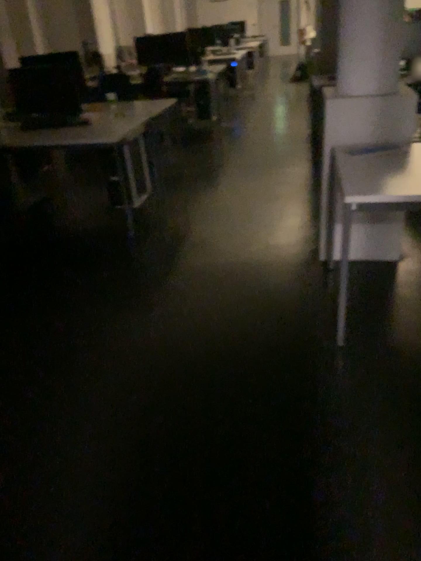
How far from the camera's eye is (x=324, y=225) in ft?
10.7

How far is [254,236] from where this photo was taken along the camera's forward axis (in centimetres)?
339

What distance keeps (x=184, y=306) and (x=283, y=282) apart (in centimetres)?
61

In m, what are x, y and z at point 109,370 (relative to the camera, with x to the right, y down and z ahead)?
(-0.46, 0.44, 2.19)

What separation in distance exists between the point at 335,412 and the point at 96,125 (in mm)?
2986

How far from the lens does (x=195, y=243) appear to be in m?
3.38

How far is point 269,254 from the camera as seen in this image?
3.12m

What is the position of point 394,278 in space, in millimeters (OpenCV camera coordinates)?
(1038, 22, 2654)

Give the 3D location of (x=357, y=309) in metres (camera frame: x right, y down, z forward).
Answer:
(0.76, 0.18, 2.43)

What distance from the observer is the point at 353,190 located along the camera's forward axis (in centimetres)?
191

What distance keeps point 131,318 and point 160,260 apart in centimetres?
70

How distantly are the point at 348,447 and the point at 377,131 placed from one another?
1.68 metres

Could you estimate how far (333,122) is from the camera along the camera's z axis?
8.61 ft

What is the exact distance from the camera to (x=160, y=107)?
4.42 m

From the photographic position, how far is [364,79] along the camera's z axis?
99.2 inches

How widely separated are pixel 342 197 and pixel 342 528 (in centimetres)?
122

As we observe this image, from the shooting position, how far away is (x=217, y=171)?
4.86 m

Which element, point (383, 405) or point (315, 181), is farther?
point (315, 181)

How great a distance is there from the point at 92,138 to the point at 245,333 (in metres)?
1.97
